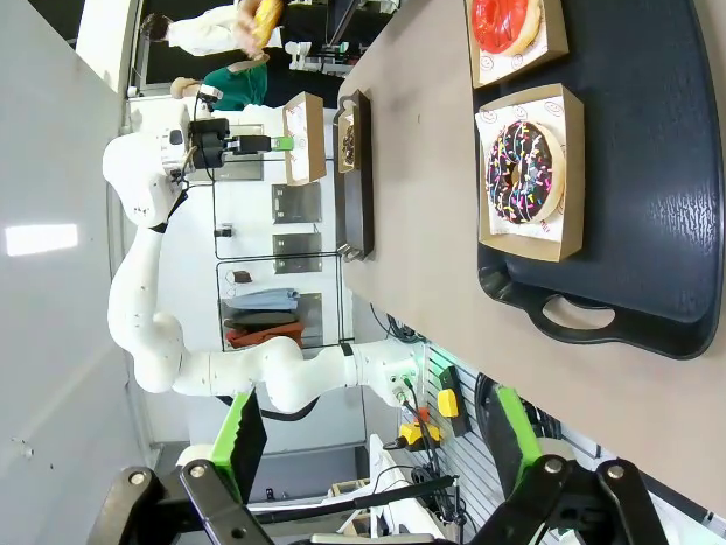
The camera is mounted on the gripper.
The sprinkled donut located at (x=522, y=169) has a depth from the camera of 0.34 m.
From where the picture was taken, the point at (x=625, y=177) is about 0.27 m away.
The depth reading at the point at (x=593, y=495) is 0.09 m.
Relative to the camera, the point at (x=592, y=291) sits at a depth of 0.31 m.
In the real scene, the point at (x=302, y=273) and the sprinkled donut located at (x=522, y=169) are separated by 4.30 m, point to point.
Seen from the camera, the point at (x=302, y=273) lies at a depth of 4.56 m.
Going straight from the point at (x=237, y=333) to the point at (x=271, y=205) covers 1.41 m.
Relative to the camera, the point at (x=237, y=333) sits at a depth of 4.36 m.
